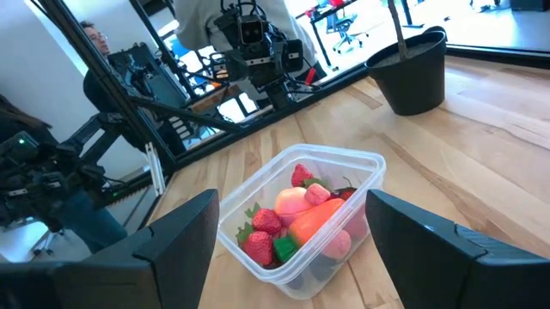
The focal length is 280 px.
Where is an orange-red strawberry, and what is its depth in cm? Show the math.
Position in the image: (266, 222)
Edges: (253, 217), (280, 224)
Span in the image = √((280 - 253)² + (224 - 217)²) = 28 px
True span ≈ 3.1 cm
Distance = focal length · true span / span in the image = 280 · 3.1 / 28 = 31.0 cm
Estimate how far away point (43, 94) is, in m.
3.421
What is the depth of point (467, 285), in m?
0.061
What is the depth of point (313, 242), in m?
0.237
